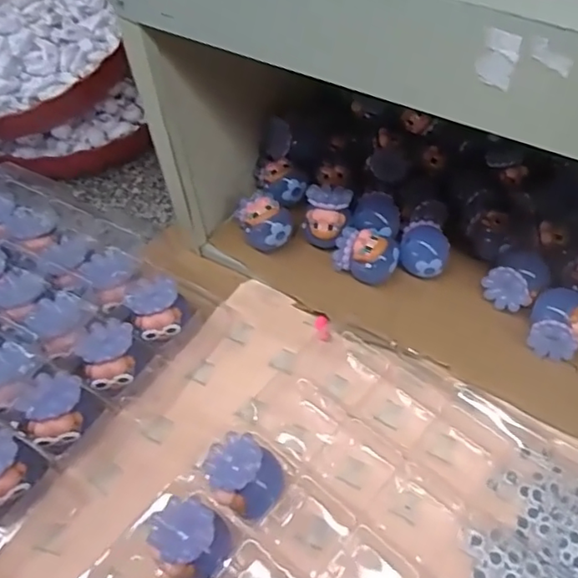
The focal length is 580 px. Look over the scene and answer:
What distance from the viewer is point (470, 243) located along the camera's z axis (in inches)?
18.80

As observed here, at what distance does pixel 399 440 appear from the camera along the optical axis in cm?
41.1

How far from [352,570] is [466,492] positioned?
9.1cm

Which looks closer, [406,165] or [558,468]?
[558,468]

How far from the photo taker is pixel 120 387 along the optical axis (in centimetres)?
42.5

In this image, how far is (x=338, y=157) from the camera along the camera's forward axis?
1.742 feet

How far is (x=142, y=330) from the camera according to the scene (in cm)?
44.3

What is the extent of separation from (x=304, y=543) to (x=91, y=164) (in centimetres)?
41.6

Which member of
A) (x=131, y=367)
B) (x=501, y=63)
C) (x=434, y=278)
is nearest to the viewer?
(x=501, y=63)

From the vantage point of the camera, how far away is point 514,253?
0.458 metres

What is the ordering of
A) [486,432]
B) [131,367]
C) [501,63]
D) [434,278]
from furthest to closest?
1. [434,278]
2. [131,367]
3. [486,432]
4. [501,63]

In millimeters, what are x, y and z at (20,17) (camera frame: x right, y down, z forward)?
(-234, -241, 540)

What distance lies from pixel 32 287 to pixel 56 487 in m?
0.142

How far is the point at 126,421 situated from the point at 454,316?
0.256 m

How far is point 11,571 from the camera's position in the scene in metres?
0.386

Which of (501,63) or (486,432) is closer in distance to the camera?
(501,63)

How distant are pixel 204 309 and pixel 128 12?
0.711 ft

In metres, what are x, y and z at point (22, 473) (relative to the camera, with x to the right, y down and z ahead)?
(-0.158, 0.110, 0.384)

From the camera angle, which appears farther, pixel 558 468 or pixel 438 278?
pixel 438 278

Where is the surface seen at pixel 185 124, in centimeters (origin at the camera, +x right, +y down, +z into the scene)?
(-7.4, -12.1, 43.5)

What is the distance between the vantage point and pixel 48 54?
51.9 centimetres

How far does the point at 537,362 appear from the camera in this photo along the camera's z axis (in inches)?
16.66

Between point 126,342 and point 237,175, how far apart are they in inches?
7.07
